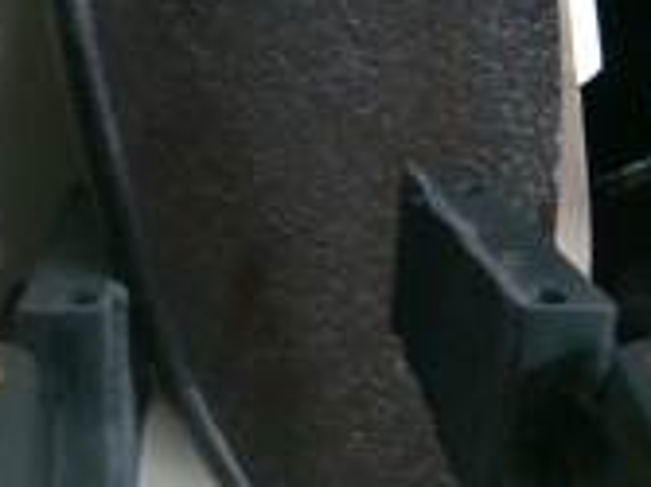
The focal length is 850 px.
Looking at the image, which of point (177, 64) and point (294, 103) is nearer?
point (177, 64)

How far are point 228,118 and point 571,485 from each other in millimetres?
59

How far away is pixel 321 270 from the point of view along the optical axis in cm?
14.1

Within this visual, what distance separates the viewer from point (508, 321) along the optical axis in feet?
0.251

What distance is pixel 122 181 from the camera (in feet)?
0.234

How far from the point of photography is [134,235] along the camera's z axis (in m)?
0.073

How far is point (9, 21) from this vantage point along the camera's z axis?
0.091 metres

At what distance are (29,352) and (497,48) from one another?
0.176 m

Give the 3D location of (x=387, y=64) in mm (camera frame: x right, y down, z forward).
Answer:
(12, -36, 172)

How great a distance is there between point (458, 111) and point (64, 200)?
128mm

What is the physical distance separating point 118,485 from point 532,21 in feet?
0.648

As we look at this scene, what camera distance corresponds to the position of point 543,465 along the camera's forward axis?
80mm

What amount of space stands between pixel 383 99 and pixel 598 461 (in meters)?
0.108

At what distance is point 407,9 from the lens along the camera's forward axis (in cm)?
18.0

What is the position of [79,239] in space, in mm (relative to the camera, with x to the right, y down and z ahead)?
(-26, 0, 86)

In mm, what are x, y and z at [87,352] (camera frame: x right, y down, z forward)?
(-20, 9, 69)

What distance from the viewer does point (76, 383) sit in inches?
2.76

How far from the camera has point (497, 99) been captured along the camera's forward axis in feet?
0.717
